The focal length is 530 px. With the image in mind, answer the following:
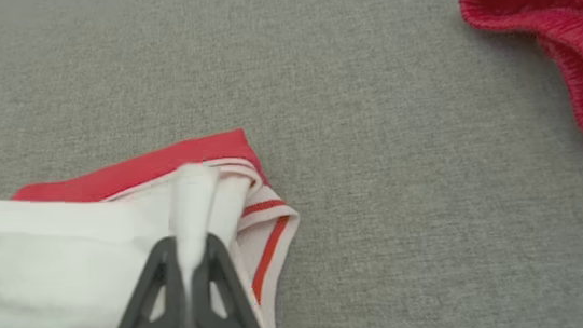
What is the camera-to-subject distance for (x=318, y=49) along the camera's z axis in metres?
0.262

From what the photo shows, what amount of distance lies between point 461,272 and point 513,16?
112 mm

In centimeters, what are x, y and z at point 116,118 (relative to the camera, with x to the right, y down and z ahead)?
(-8.1, -2.2, 24.1)

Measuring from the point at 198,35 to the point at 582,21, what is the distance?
0.533ft

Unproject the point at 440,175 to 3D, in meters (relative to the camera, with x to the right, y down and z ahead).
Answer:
(0.052, 0.005, 0.209)

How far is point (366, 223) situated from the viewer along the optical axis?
196 millimetres

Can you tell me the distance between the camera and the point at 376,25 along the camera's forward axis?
271 mm

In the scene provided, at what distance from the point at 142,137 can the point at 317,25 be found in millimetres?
104

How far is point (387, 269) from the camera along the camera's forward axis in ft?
0.607

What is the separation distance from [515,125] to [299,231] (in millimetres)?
92

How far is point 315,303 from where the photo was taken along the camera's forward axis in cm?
17.8

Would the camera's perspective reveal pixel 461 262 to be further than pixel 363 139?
No

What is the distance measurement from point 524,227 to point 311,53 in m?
0.119

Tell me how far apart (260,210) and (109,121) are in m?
0.101

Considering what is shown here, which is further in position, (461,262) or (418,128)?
(418,128)

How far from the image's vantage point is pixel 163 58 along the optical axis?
268mm

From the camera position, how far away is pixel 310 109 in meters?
0.235

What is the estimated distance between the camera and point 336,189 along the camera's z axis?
20.7 centimetres

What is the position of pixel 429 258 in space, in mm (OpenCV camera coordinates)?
(44, 31, 187)

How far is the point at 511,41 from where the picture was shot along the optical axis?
254mm
